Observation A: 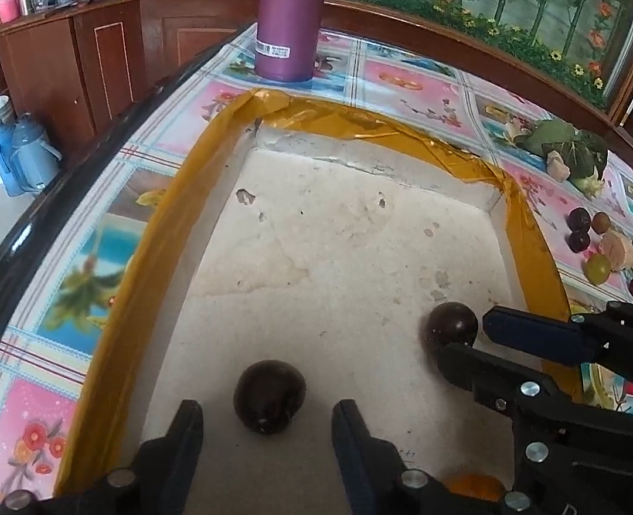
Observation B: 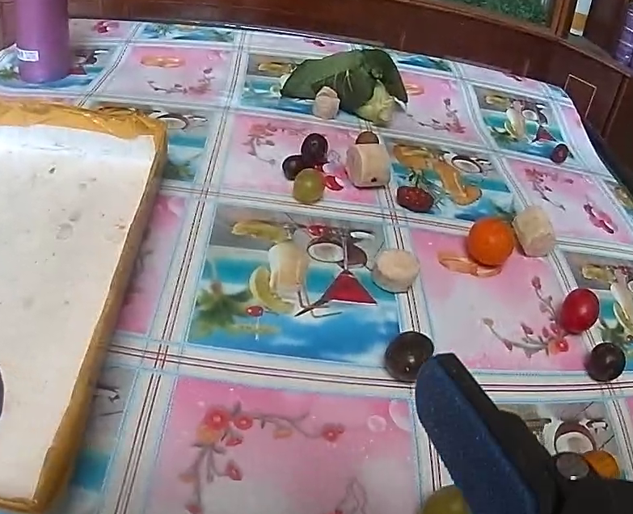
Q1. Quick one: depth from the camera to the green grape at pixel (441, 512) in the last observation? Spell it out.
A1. Twenty centimetres

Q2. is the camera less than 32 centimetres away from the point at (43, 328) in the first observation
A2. Yes

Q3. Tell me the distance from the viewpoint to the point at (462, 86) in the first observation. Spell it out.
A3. Forty-one centimetres

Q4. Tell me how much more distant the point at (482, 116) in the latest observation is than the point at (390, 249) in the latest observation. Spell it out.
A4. Twenty-four centimetres

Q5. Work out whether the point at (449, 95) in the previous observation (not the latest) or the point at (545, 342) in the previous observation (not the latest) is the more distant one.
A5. The point at (449, 95) in the previous observation (not the latest)

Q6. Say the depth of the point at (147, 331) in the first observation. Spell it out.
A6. Twelve centimetres

